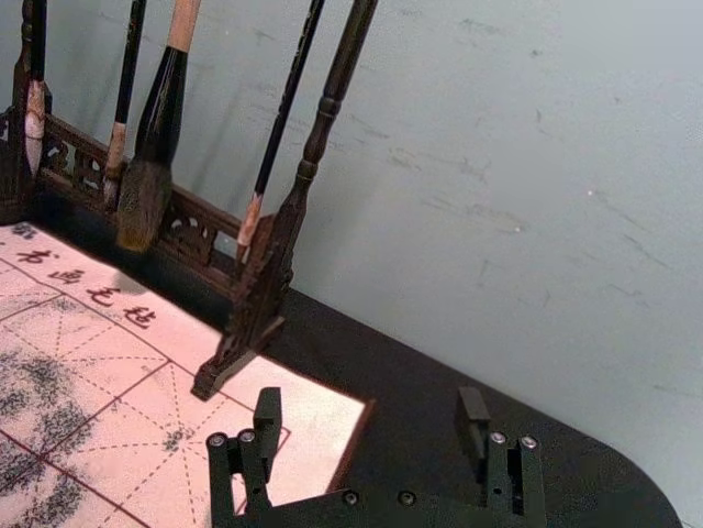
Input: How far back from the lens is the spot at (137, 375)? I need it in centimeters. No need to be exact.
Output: The camera sees the spot at (137, 375) at a depth of 29 cm.
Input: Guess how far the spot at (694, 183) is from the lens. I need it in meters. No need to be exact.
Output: The spot at (694, 183) has a depth from the camera of 0.32 m.
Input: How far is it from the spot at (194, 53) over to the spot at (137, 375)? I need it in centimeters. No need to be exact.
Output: The 3D distance between the spot at (194, 53) and the spot at (137, 375) comes to 30 cm.
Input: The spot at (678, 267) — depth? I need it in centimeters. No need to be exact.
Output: Seen from the camera, the spot at (678, 267) lies at a depth of 35 cm.
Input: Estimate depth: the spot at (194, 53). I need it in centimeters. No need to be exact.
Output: Along the camera's viewing axis, the spot at (194, 53) is 41 cm out.
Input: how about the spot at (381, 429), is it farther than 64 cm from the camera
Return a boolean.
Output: false
